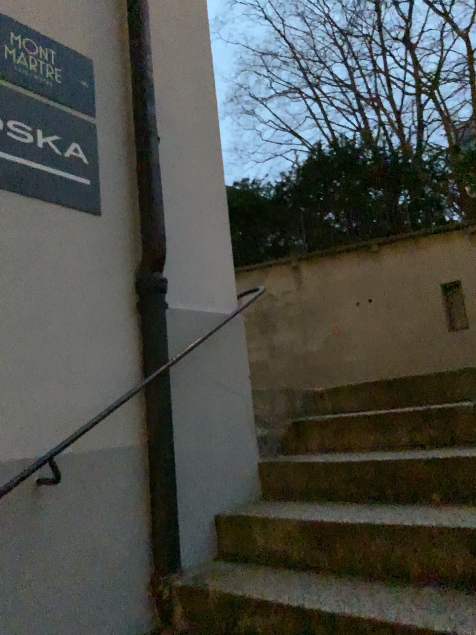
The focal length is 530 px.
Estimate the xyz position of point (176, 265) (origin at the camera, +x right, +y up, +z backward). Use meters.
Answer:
(-0.27, 0.20, -2.39)

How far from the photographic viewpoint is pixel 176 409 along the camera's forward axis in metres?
2.21

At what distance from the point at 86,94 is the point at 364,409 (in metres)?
1.96

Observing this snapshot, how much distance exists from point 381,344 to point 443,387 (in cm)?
41

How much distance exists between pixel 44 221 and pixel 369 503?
5.30 ft

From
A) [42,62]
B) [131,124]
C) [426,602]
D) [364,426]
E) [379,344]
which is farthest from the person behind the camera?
[379,344]

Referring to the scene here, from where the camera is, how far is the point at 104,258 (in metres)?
2.11

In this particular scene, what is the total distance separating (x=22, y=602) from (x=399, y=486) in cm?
135

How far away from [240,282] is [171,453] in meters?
1.09

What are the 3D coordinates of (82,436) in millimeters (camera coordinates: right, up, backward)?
(-544, -442, -1863)

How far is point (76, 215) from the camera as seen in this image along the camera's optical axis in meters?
2.04

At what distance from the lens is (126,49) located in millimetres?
2463

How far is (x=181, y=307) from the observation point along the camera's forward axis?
7.70ft

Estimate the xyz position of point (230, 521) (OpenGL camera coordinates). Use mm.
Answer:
(-26, -859, -2170)

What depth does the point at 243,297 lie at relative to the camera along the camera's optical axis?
2752 millimetres

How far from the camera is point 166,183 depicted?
245cm

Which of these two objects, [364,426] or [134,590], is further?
[364,426]

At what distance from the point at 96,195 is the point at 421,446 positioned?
5.53 ft

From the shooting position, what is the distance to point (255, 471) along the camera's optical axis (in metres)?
2.48

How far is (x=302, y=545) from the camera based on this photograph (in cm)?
192

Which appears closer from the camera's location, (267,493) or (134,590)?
(134,590)

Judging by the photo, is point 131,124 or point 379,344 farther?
point 379,344

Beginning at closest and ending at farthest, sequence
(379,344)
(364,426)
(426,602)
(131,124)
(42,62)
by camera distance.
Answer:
(426,602)
(42,62)
(131,124)
(364,426)
(379,344)
